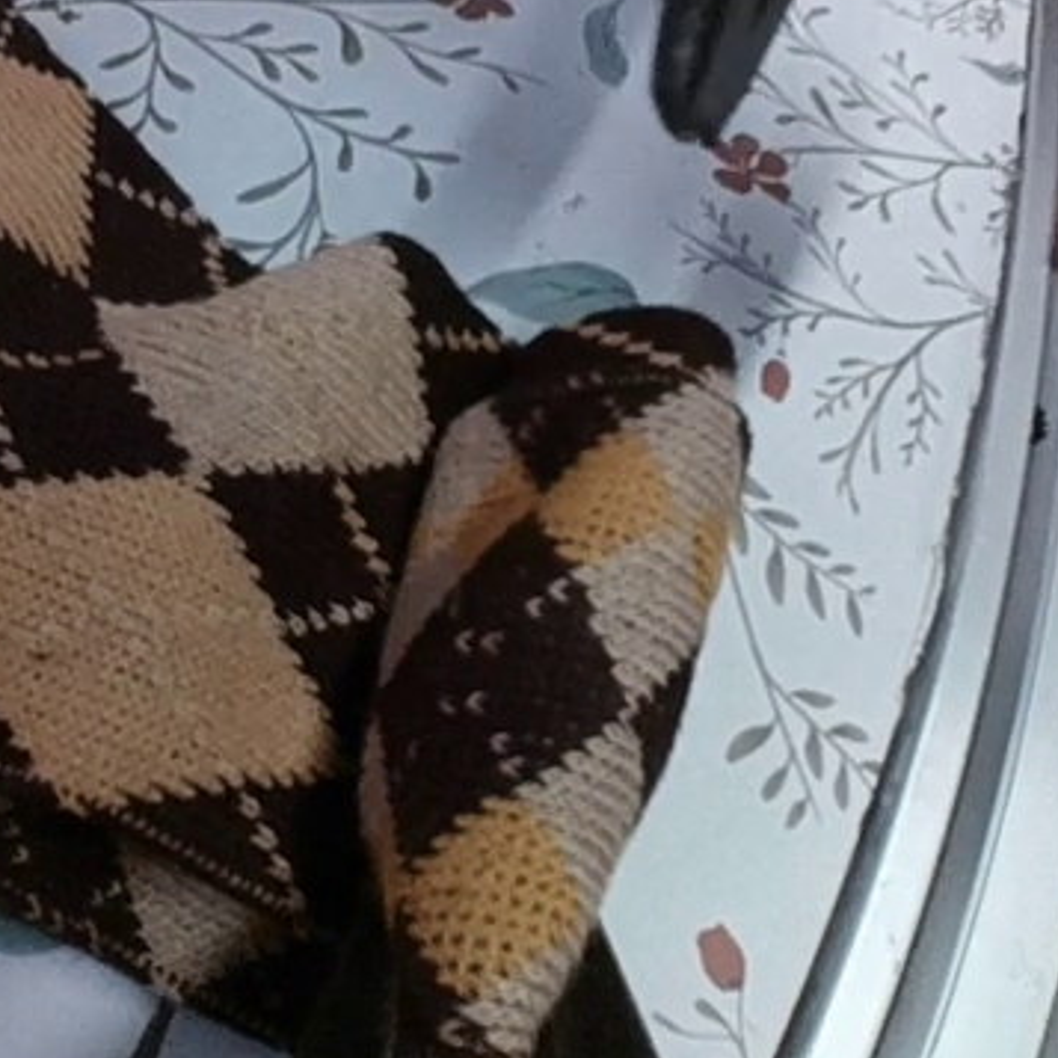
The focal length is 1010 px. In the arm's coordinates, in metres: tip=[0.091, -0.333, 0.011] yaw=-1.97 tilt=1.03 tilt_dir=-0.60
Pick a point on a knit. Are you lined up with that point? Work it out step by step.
Knit: at (78, 573)
Where the gripper would land if lowered straight down: (453, 926)
Gap right in the picture ≈ -0.043 m
Gap up in the picture ≈ 0.030 m
Picture right, in the arm's axes = (cos(yaw), sin(yaw)) = (cos(-1.97), sin(-1.97)) = (-0.389, -0.921)
Picture up, in the arm's axes = (-sin(yaw), cos(yaw)) = (0.921, -0.389)
Move = gap right × picture right + gap up × picture up = -0.043 × (-0.389, -0.921) + 0.030 × (0.921, -0.389) = (0.044, 0.028) m
Goal = tip + move = (0.091, -0.333) + (0.044, 0.028) = (0.135, -0.305) m
Distance to move = √(0.044² + 0.028²) = 0.052 m
Lined up (within 0.02 m)? 0.052 ≥ 0.02, so no
